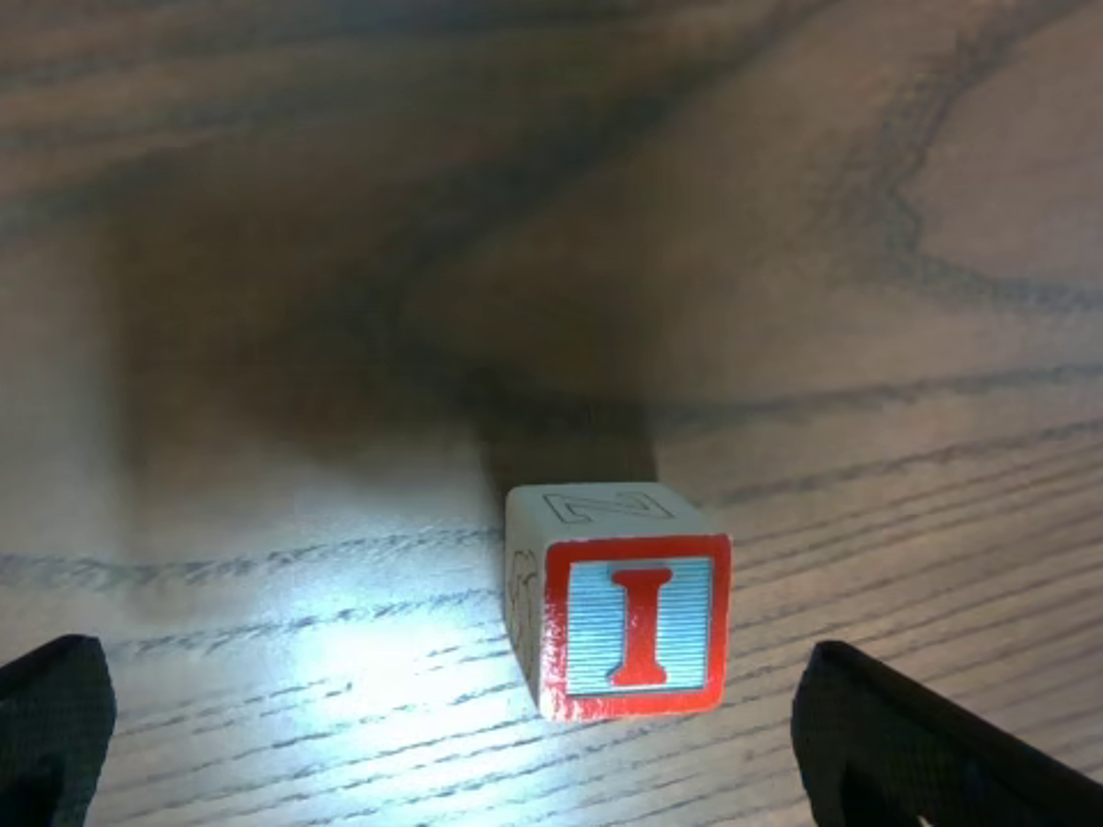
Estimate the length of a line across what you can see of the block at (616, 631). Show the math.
Physical size ≈ 3.8 cm
Edge pixels: (616, 483), (616, 715)
Apparent size = 715 − 483 = 232 px
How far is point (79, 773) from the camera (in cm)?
8.9
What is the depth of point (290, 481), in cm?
13.3
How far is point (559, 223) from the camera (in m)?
0.131
